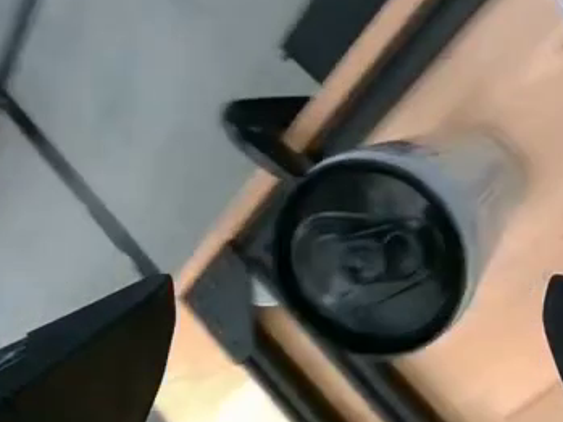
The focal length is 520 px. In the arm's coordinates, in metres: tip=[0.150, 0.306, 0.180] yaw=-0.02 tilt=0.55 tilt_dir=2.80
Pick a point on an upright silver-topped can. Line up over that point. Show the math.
Upright silver-topped can: at (378, 250)
Going straight down, the gripper lands at: (400, 271)
Gap right in the image ~ -0.005 m
Gap up in the image ~ 0.006 m
Image right, in the arm's axes = (cos(yaw), sin(yaw)) = (cos(-0.02), sin(-0.02)) = (1.000, -0.020)
Image up, in the arm's axes = (-sin(yaw), cos(yaw)) = (0.020, 1.000)
Move = gap right * image right + gap up * image up = -0.005 * (1.000, -0.020) + 0.006 * (0.020, 1.000) = (-0.005, 0.006) m
Goal = tip + move = (0.150, 0.306) + (-0.005, 0.006) = (0.145, 0.312) m
Distance to move = sqrt((-0.005)**2 + 0.006**2) = 0.008 m
Lined up before the move (within 0.02 m)? 0.008 < 0.02, so yes
